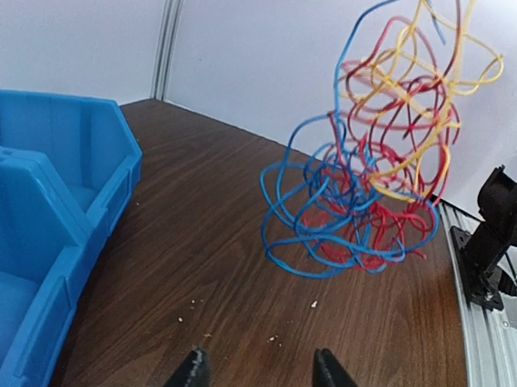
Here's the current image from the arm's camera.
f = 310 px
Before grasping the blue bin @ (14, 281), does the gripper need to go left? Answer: yes
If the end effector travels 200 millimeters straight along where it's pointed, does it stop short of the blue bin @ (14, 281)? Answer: no
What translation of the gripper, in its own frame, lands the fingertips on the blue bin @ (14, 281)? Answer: left 206 millimeters / down 53 millimeters / forward 87 millimeters
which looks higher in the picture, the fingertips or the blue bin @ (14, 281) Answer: the blue bin @ (14, 281)
